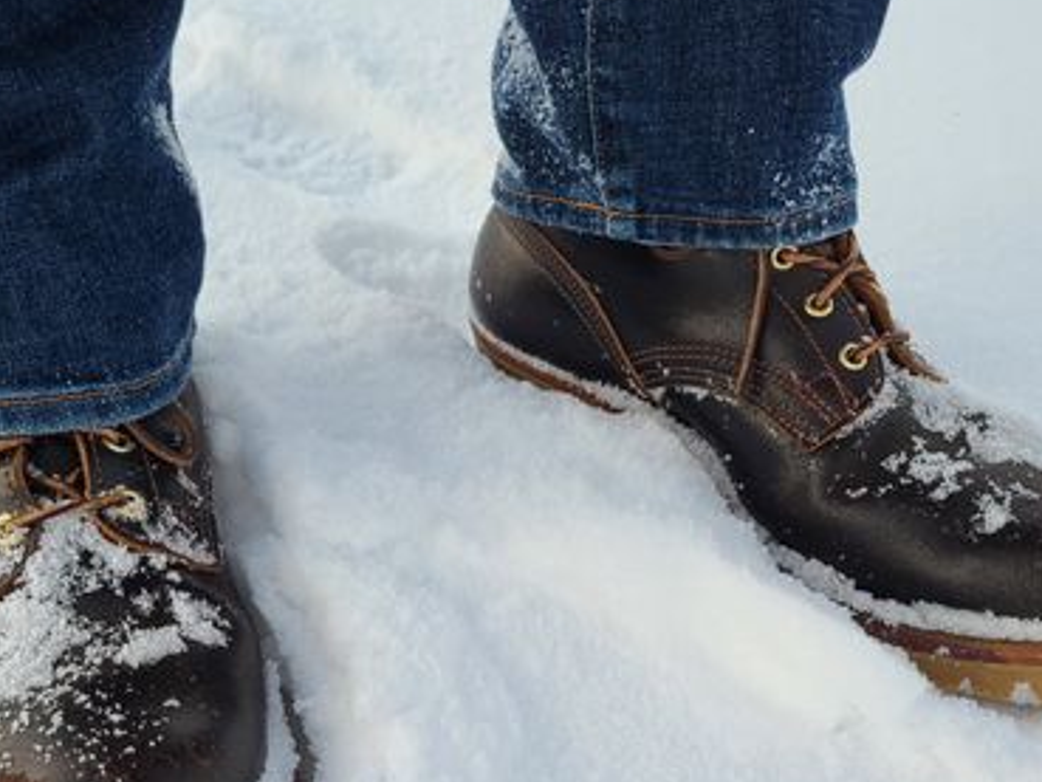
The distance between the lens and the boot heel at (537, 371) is 35.5 in.
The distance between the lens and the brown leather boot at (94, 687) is 28.2 in.
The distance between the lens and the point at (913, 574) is 31.4 in.
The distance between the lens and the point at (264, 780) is 28.7 in.
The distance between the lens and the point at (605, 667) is 31.3 in.
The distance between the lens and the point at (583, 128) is 32.1 in.
